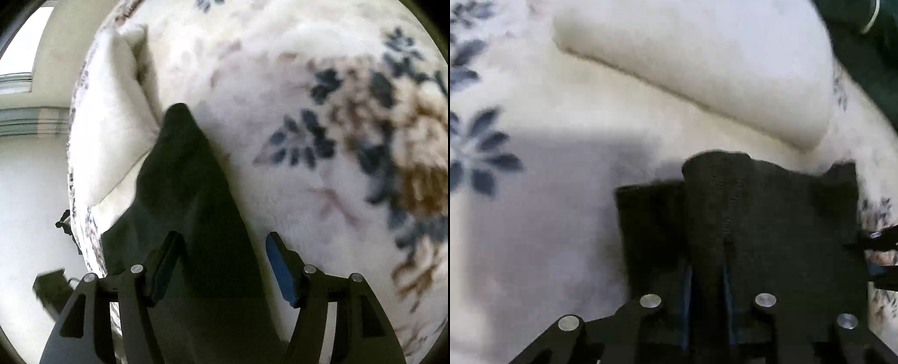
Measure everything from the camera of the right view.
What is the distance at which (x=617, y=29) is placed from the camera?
17.3cm

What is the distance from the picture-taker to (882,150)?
1.386 feet

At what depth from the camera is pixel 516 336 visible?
0.12 meters

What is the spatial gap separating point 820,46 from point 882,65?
0.32 m

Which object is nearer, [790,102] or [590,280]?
[590,280]

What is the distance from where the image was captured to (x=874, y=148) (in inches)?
15.77

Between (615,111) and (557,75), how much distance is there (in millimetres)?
55

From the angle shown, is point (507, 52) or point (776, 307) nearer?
point (776, 307)

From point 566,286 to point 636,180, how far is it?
3.28 inches

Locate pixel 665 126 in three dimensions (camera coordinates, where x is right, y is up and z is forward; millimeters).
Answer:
(-7, 43, 203)

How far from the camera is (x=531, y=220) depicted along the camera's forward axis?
5.64 inches

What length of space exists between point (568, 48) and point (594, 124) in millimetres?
69

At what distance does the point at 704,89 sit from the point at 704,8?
0.08m

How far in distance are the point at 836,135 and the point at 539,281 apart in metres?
0.39

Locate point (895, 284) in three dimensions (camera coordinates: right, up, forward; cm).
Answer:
(23.4, -11.5, 19.8)

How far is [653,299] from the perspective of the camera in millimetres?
82

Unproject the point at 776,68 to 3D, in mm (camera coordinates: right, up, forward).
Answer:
(92, 105, 216)

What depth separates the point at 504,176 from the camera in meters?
0.14

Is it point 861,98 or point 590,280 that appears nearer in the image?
point 590,280

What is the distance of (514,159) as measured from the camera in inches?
5.80

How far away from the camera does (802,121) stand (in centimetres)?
23.2

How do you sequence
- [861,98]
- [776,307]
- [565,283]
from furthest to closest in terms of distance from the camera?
[861,98] → [565,283] → [776,307]

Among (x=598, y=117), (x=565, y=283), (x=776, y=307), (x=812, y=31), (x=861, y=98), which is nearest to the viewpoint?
(x=776, y=307)
